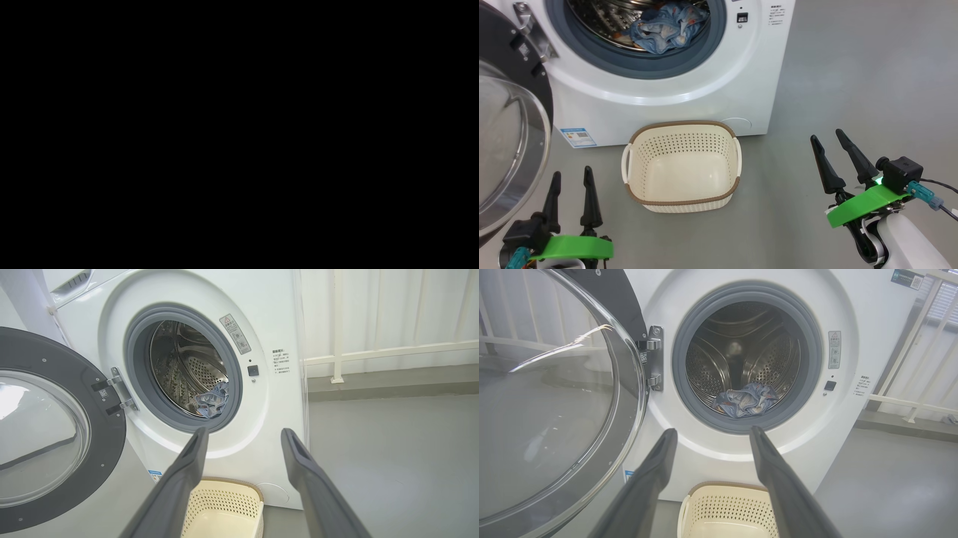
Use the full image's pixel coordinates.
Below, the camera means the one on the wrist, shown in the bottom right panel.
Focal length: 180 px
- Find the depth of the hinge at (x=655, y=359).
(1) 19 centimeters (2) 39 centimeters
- 2
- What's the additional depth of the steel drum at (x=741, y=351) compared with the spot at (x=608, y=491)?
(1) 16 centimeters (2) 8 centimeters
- 1
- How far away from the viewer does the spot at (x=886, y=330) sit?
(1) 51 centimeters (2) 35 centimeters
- 2
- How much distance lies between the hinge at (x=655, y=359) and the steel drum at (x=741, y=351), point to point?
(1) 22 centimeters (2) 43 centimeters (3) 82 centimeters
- 2
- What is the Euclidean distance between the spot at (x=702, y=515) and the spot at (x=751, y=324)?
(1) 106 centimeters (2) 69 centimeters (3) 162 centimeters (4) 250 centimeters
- 2
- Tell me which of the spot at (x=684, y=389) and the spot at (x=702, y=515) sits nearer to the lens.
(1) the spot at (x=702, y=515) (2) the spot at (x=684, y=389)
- 2
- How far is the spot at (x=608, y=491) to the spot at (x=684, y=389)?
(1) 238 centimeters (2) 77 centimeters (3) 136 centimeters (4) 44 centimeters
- 4
